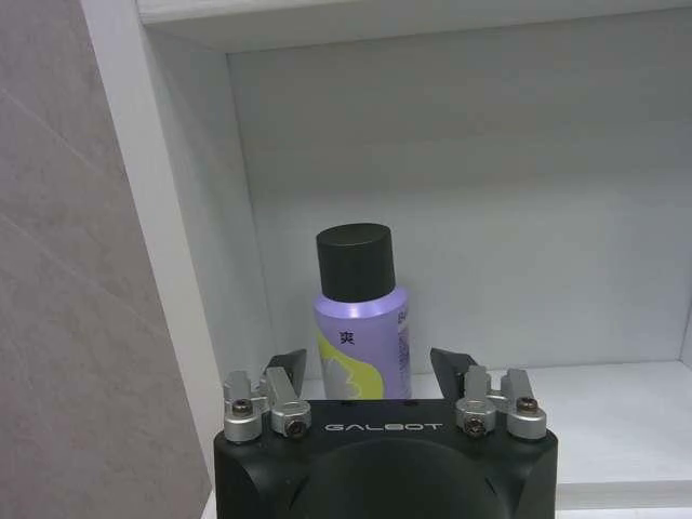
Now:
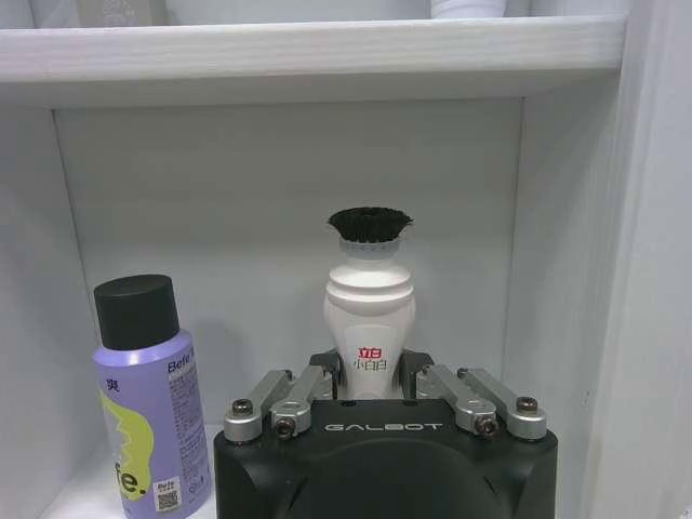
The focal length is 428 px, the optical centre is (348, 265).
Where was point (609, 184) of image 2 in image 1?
out of view
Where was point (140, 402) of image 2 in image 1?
[372, 355]
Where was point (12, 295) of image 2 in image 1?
[223, 250]
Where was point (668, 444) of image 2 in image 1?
out of view
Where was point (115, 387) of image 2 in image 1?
[349, 340]
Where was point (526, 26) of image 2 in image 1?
out of view
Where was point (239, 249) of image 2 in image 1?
[417, 193]
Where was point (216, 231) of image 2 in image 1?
[394, 175]
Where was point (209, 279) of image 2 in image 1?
hidden
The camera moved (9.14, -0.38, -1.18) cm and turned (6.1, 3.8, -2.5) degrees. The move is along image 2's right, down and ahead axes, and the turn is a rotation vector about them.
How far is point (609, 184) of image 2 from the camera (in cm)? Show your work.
Match in image 1: out of view, so can't triangulate
Depth by eye ≈ 15.5 cm
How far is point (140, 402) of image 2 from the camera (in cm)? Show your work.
Match in image 1: (372, 355)
Lens distortion: small
Without the rotation = (372, 355) rotated by (-6.1, -3.8, 2.5) degrees = (339, 404)
Disparity in x = 339 - 140 = 199 px
Pixels from centre = 339 - 348 = -9 px
Depth = (focal length * move right - pixels from centre * move ahead) / disparity = (428 * 9.14 - (-9) * (-1.18)) / 199 = (3911.92 - 10.62) / 199 = 3901.3 / 199 = 19.6 cm
